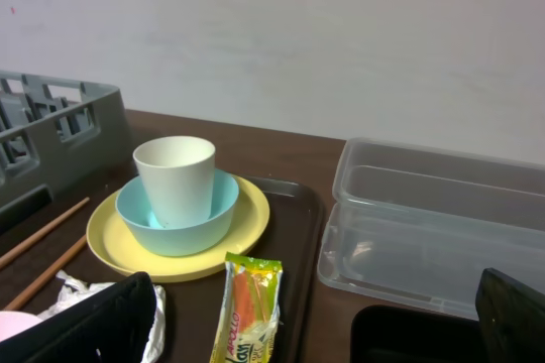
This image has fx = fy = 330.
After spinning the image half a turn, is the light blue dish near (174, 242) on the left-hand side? No.
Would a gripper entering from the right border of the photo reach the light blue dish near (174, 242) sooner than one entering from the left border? No.
